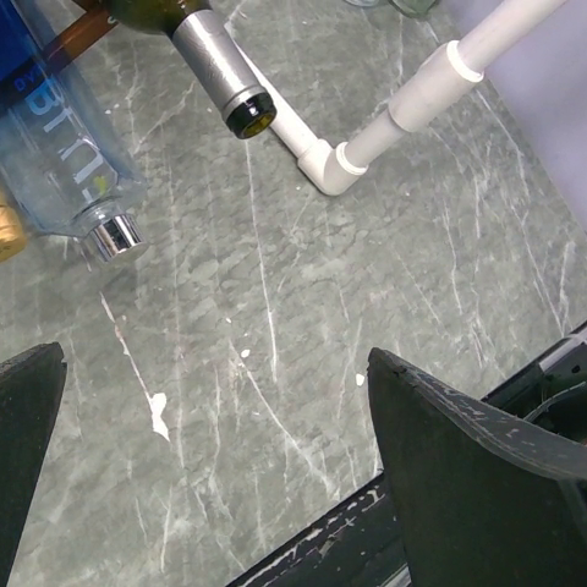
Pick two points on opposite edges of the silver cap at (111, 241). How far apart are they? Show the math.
Physical size ≈ 2.7 cm
Edge pixels: (95, 249), (138, 230)
Size in the image = √((138 - 95)² + (249 - 230)²) = 47 px
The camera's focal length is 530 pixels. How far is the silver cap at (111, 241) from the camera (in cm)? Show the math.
Distance = focal length × physical size / size in the image = 530 × 2.7 / 47 = 30.4 cm
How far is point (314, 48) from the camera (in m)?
0.57
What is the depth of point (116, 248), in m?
0.31
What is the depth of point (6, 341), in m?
0.34
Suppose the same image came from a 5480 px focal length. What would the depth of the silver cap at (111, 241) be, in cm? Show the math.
Distance = focal length × physical size / size in the image = 5480 × 2.7 / 47 = 314.8 cm
